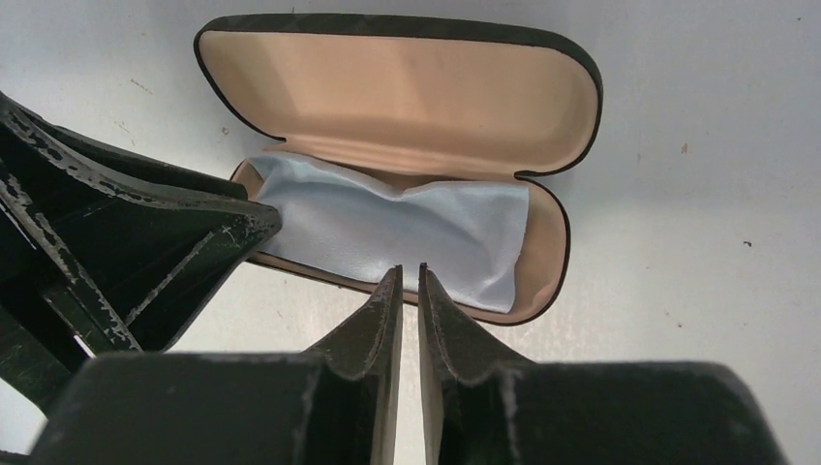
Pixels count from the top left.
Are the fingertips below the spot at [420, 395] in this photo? No.
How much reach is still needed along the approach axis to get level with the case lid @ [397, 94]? 0.070 m ahead.
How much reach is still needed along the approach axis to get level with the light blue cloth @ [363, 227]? 0.039 m ahead.
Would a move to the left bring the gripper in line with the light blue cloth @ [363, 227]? yes
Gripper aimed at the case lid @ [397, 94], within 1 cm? no
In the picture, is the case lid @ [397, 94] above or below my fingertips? In the picture, the case lid @ [397, 94] is above the fingertips.
